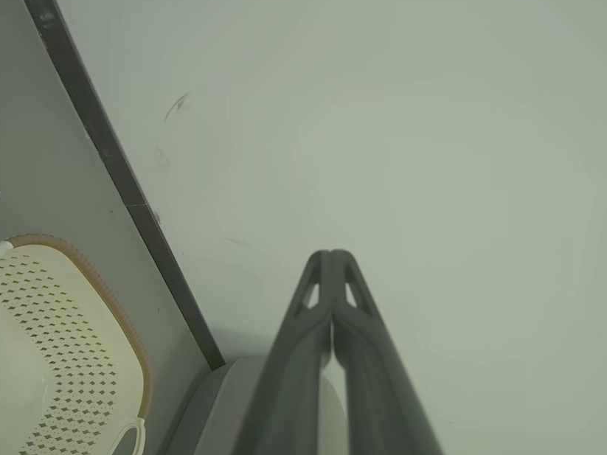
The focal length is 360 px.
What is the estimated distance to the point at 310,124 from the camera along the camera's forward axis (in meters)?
0.459

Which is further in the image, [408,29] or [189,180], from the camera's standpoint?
[189,180]

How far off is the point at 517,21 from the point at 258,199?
1.273 feet

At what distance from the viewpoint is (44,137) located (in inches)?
18.31

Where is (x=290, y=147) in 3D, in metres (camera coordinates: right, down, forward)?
(-0.017, -0.106, 0.481)

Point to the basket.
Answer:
(50,337)

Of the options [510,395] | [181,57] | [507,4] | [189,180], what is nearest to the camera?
[507,4]

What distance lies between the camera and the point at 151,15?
1.444ft

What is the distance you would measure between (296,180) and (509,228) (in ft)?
0.975

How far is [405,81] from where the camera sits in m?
0.404

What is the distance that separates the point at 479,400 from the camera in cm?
64.5

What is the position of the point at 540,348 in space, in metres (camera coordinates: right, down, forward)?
(0.378, 0.195, 0.546)

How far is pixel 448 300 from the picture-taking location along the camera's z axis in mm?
545

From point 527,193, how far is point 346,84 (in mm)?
268

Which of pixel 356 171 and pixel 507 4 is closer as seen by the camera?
pixel 507 4

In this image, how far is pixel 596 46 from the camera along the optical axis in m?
0.337

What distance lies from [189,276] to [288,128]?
0.329 meters

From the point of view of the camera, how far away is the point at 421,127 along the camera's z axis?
16.73 inches
